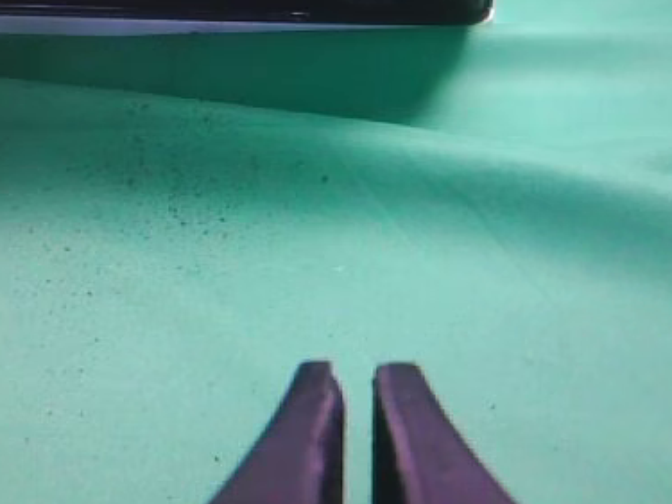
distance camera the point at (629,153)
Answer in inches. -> Approx. 13.6in
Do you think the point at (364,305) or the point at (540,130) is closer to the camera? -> The point at (364,305)
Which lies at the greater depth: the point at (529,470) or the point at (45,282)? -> The point at (45,282)
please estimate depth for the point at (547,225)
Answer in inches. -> Approx. 12.2in
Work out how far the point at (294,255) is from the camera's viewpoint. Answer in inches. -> Approx. 12.0in
